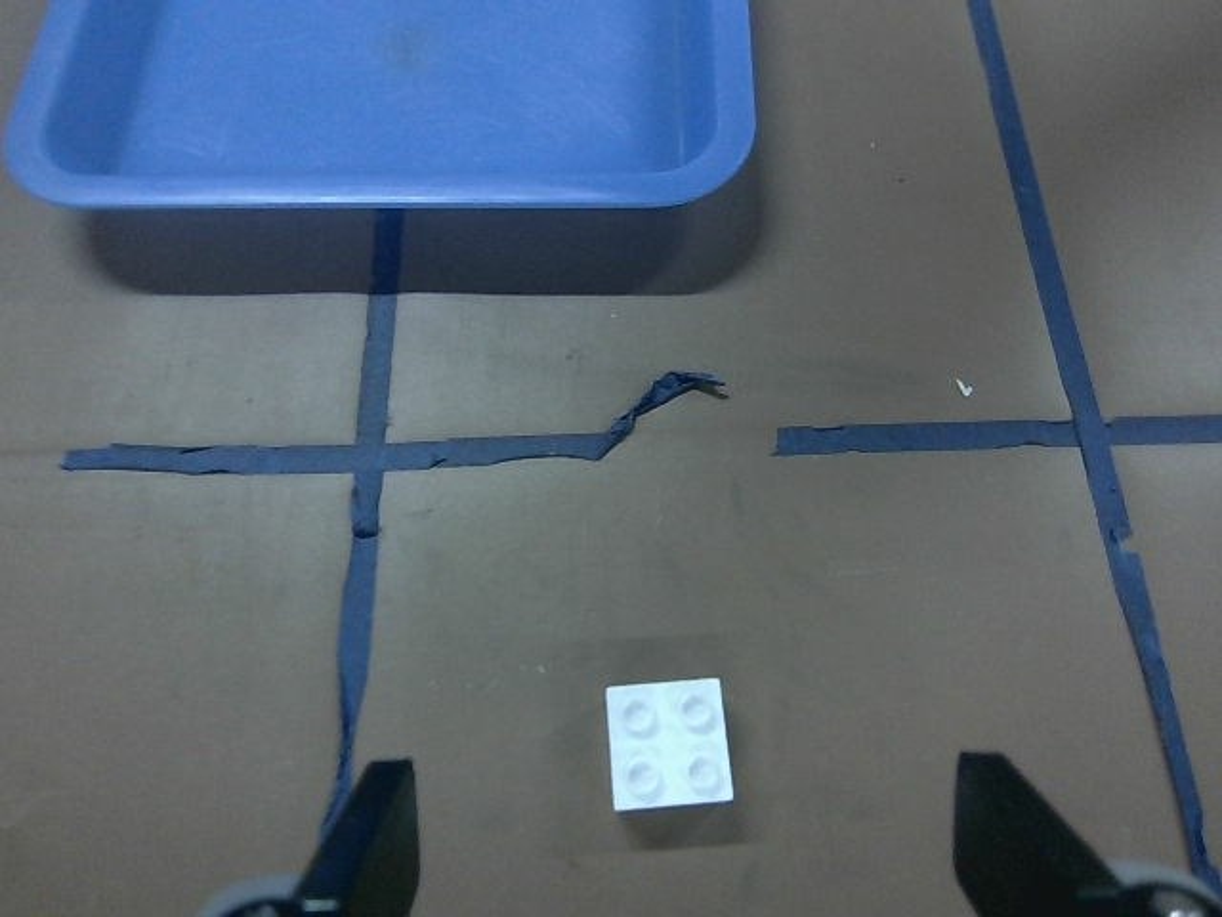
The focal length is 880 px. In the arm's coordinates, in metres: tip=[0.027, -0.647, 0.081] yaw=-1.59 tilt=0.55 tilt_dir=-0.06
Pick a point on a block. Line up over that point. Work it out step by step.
Block: pixel (663, 725)
Going straight down, the gripper lands at: (660, 814)
Offset right in the picture ≈ 0.002 m
Offset up in the picture ≈ 0.021 m
Picture right, in the arm's axes = (cos(yaw), sin(yaw)) = (cos(-1.59), sin(-1.59)) = (-0.019, -1.000)
Picture up, in the arm's axes = (-sin(yaw), cos(yaw)) = (1.000, -0.019)
Move = offset right × picture right + offset up × picture up = 0.002 × (-0.019, -1.000) + 0.021 × (1.000, -0.019) = (0.021, -0.002) m
Target = tip + move = (0.027, -0.647) + (0.021, -0.002) = (0.048, -0.649) m
Distance to move = √(0.021² + (-0.002)²) = 0.021 m
Lined up to begin with (within 0.02 m)? 0.021 ≥ 0.02, so no
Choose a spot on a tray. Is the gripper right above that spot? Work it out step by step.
Tray: pixel (155, 104)
Going straight down, the gripper lands at: (660, 814)
Offset right in the picture ≈ -0.186 m
Offset up in the picture ≈ 0.258 m
Picture right, in the arm's axes = (cos(yaw), sin(yaw)) = (cos(-1.59), sin(-1.59)) = (-0.019, -1.000)
Picture up, in the arm's axes = (-sin(yaw), cos(yaw)) = (1.000, -0.019)
Move = offset right × picture right + offset up × picture up = -0.186 × (-0.019, -1.000) + 0.258 × (1.000, -0.019) = (0.262, 0.181) m
Target = tip + move = (0.027, -0.647) + (0.262, 0.181) = (0.289, -0.466) m
Distance to move = √(0.262² + 0.181²) = 0.318 m
Lined up (within 0.02 m)? 0.318 ≥ 0.02, so no
